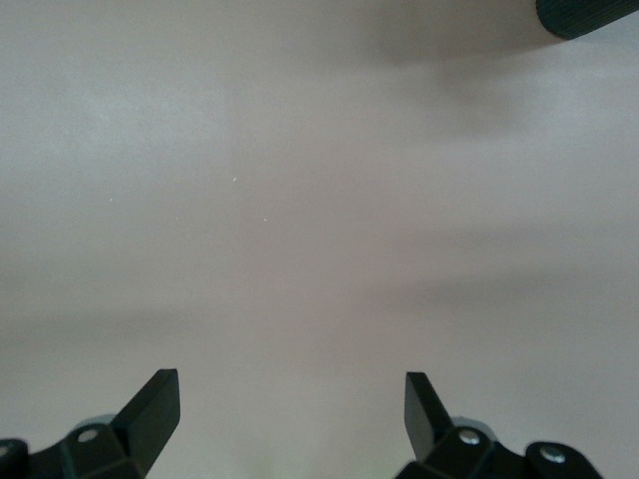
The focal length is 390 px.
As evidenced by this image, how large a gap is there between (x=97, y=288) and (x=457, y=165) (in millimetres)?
544

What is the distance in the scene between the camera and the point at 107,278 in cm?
55.8

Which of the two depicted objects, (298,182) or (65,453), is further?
(298,182)

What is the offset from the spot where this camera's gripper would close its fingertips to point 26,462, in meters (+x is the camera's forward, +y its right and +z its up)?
(-0.062, -0.067, 0.001)

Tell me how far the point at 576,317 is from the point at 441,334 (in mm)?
204

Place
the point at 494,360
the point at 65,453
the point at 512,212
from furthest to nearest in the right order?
the point at 494,360, the point at 512,212, the point at 65,453

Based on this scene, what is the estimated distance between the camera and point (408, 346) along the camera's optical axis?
1.917 ft

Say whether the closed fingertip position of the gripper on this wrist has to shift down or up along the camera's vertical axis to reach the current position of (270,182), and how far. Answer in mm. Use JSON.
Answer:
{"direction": "up", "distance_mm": 141}

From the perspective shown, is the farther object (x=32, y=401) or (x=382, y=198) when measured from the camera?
(x=32, y=401)

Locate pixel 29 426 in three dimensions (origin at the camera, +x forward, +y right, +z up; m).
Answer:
(0.610, -0.465, -0.295)

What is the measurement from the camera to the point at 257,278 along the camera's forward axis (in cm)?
56.0

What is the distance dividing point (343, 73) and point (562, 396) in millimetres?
591

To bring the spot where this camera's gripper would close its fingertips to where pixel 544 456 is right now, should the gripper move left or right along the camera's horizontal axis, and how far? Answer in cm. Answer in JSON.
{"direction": "right", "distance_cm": 6.6}

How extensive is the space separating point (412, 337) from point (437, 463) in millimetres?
506

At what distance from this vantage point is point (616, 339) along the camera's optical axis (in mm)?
584

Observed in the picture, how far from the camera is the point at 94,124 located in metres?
0.512

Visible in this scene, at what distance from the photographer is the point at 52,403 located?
60.1 cm

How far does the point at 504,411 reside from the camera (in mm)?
609

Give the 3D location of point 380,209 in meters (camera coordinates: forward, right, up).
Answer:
(0.539, 0.082, 0.045)

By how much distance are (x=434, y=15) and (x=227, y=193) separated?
35.5 centimetres

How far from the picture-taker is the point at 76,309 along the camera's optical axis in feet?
1.864

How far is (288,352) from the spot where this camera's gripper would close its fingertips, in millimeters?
438

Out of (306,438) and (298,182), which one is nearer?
(298,182)

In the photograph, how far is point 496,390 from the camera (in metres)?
0.601

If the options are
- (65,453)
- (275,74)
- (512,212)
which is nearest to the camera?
(65,453)

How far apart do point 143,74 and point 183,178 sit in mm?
141

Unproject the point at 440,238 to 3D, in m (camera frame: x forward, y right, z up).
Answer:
(0.549, 0.169, 0.004)
